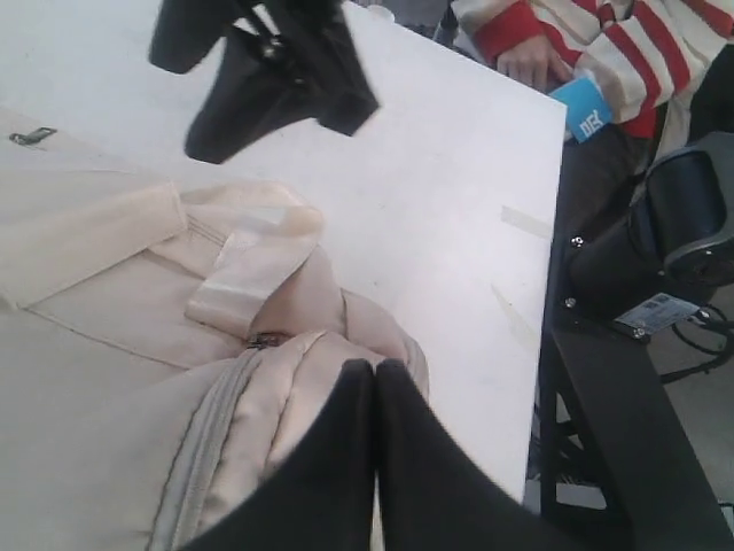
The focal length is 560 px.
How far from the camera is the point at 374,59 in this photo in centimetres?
59.2

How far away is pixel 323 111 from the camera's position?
0.841ft

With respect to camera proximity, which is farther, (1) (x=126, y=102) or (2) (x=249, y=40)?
(1) (x=126, y=102)

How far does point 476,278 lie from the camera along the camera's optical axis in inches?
19.10

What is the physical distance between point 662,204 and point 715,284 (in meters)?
0.066

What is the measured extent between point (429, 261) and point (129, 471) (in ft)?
1.065

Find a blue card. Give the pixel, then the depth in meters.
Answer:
(587, 113), 0.811 meters

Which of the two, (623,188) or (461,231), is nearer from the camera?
(461,231)

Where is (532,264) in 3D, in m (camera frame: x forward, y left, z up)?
(0.512, -0.152, -0.013)

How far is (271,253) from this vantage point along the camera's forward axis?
0.346 metres

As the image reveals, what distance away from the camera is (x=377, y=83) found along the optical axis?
574 millimetres

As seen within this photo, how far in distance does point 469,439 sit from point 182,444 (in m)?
0.255

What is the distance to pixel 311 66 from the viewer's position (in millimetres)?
239

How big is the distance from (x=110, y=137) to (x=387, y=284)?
0.237 m

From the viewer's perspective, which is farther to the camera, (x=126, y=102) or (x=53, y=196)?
(x=126, y=102)

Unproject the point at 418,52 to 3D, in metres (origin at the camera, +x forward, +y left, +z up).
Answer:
(0.623, -0.058, 0.218)

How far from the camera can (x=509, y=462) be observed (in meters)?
0.408

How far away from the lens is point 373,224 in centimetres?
48.4
